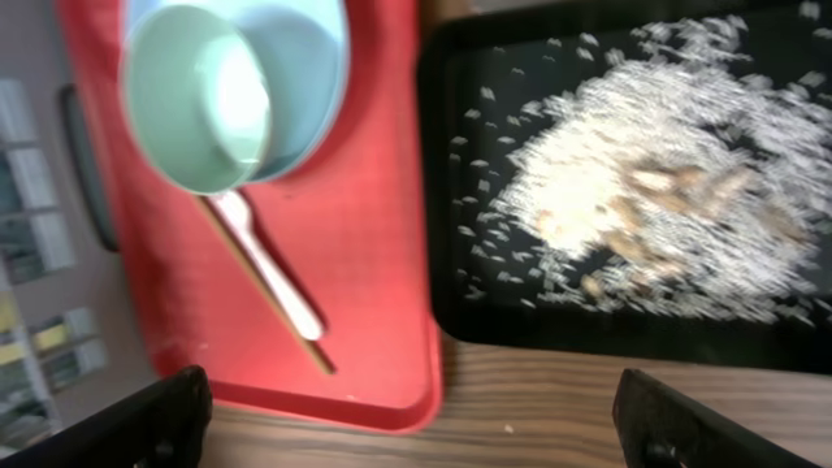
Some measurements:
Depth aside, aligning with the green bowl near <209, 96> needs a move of 15.5 centimetres left and 3.3 centimetres up.
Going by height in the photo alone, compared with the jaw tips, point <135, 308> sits higher.
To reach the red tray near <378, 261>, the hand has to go left.
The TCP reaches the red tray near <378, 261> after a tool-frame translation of 2.6 centimetres left, 7.7 centimetres down and 20.2 centimetres forward.
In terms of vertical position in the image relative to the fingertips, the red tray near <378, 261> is further up.
